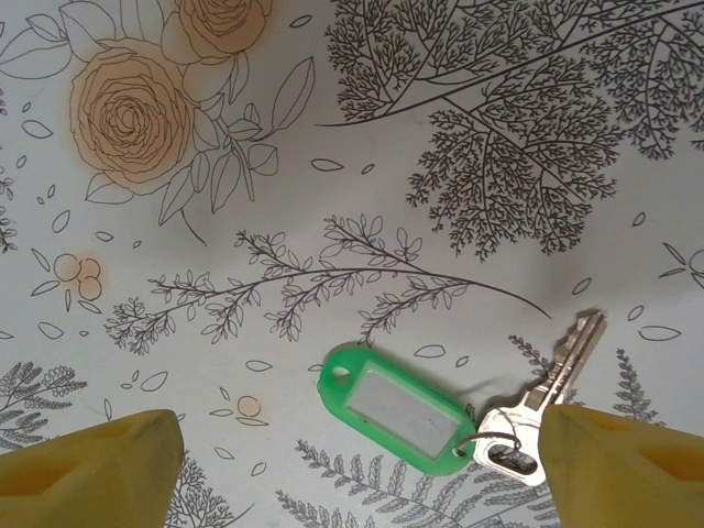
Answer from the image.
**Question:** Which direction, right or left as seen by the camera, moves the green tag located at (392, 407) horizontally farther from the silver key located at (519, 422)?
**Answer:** left

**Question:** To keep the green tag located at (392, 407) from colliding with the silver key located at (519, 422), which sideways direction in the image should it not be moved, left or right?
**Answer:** right

